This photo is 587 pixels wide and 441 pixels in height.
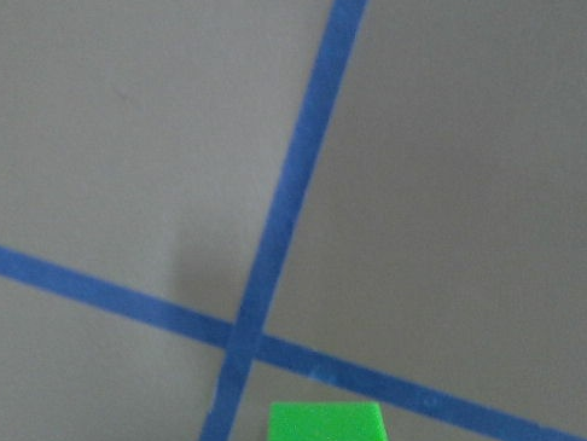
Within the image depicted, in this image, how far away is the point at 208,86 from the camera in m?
0.181

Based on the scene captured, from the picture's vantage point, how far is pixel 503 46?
0.580 ft

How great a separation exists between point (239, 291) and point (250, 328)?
1.3 cm

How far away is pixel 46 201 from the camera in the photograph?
0.187 metres

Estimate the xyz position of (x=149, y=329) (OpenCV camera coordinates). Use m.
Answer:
(-0.050, 0.038, 0.193)

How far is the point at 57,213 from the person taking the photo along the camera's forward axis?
0.616ft

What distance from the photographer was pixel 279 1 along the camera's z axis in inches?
6.94

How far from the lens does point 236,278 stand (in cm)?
19.0

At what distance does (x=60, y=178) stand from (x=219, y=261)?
6.0 centimetres

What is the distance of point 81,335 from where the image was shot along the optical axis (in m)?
0.194

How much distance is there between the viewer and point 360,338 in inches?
7.54

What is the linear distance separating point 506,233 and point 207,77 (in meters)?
0.110

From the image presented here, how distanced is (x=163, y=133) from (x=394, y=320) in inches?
3.92

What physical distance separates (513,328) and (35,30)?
186mm

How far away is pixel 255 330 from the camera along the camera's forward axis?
0.630 feet

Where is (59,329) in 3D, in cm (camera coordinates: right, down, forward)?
(-8.2, 3.8, 19.4)

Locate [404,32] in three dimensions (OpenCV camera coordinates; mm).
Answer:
(35, -59, 177)

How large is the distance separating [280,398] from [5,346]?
99 millimetres
